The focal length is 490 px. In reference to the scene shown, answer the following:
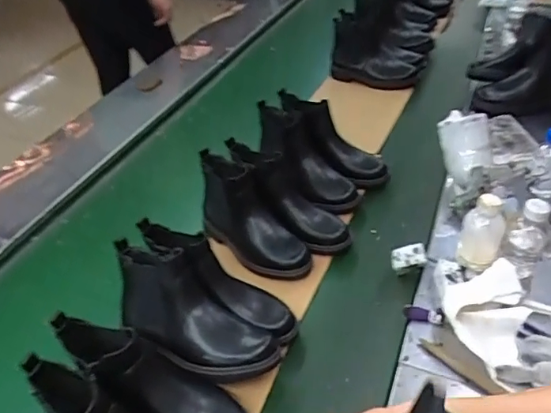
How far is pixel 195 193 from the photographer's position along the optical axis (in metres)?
1.236

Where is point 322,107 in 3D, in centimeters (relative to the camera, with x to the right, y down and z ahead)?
(9.8, -20.7, 101.5)

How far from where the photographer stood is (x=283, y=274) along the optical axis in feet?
2.795

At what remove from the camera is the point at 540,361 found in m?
0.659

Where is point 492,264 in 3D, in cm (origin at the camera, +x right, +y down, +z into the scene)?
(33.8, 9.1, 76.9)

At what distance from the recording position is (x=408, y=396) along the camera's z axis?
644mm

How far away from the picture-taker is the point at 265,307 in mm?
761

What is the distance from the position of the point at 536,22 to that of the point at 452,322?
1.112 meters

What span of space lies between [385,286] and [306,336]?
17.7cm

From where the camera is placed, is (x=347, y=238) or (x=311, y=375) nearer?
(x=311, y=375)

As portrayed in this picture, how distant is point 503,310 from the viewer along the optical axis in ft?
2.262

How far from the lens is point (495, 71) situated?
123.5 centimetres

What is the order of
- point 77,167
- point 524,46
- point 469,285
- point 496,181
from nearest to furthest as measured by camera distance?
1. point 469,285
2. point 496,181
3. point 77,167
4. point 524,46

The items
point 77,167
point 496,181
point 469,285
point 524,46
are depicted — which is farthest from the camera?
point 524,46

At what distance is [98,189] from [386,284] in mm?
682

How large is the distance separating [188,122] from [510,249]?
0.887 meters

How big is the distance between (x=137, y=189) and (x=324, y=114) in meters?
0.496

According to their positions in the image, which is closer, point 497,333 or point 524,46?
point 497,333

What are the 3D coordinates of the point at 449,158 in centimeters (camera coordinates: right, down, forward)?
(33.9, -9.4, 95.7)

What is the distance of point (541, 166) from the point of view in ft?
2.944

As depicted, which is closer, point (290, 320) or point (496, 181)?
point (290, 320)

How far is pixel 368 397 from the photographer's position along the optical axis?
0.687 meters

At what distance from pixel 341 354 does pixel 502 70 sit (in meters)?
0.907
